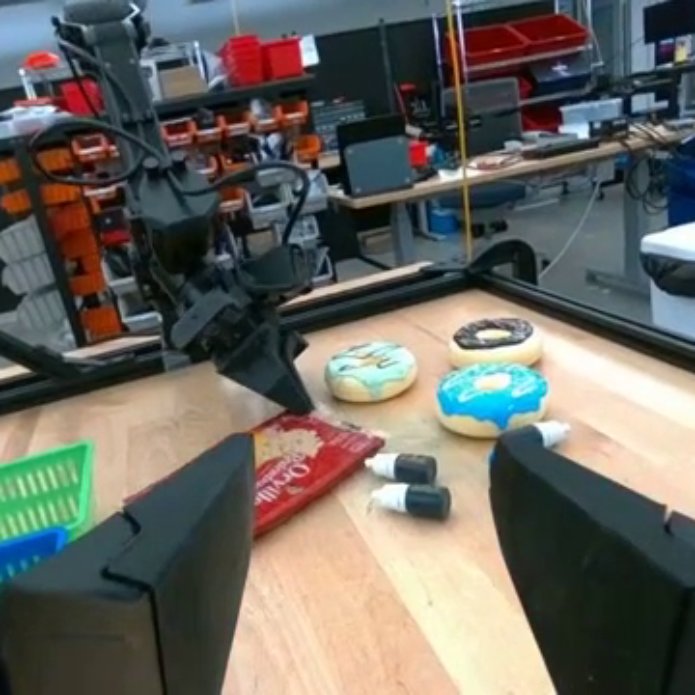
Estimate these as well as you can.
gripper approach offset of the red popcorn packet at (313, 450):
31.0 cm
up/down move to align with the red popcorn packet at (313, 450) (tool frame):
down by 17.4 cm
